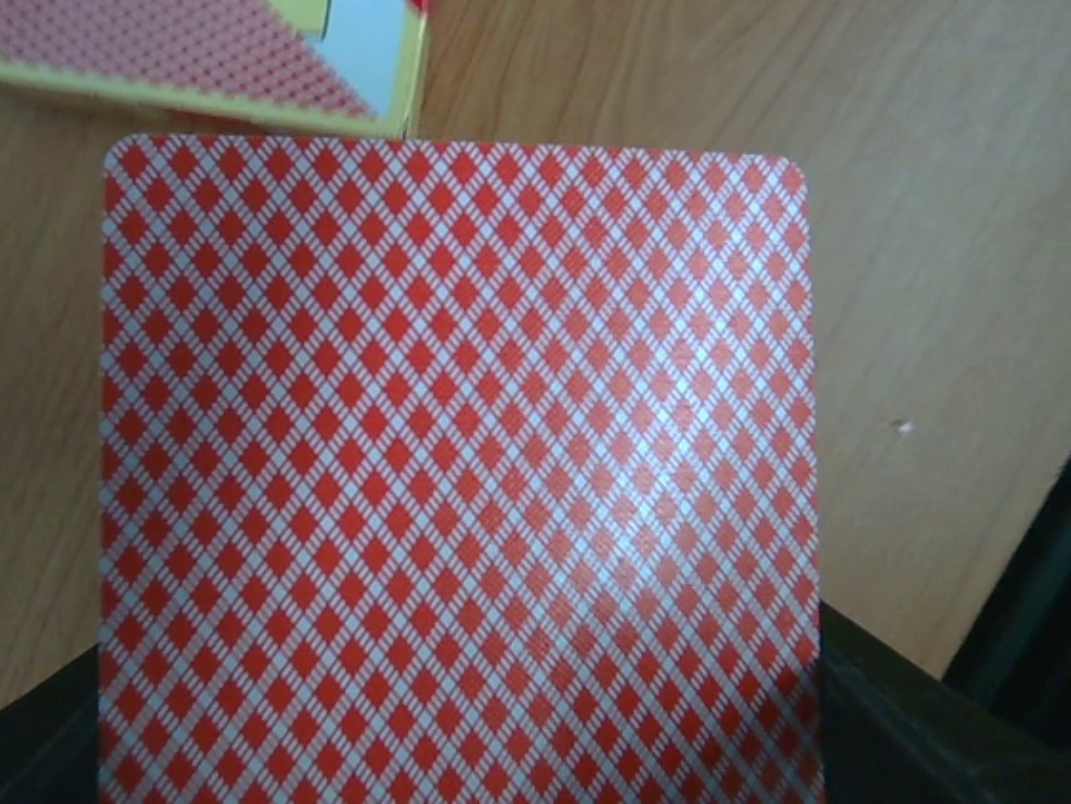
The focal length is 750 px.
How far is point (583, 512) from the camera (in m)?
0.064
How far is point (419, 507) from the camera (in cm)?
6.3
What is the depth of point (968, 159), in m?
0.176
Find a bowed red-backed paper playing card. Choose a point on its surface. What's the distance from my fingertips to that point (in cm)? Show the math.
Where the fingertips would meet: pixel (492, 618), depth: about 9.5 cm
Bowed red-backed paper playing card: pixel (459, 499), depth: about 6.3 cm
Forward = object depth - fingertip depth = 6.3 - 9.5 = -3.2 cm
Right of the fingertips: about -0.3 cm
Down from the fingertips: about -2.2 cm
Straight-line distance = sqrt(forward^2 + right^2 + down^2) = sqrt((-3.2)^2 + (-0.3)^2 + (-2.2)^2) = 3.9 cm
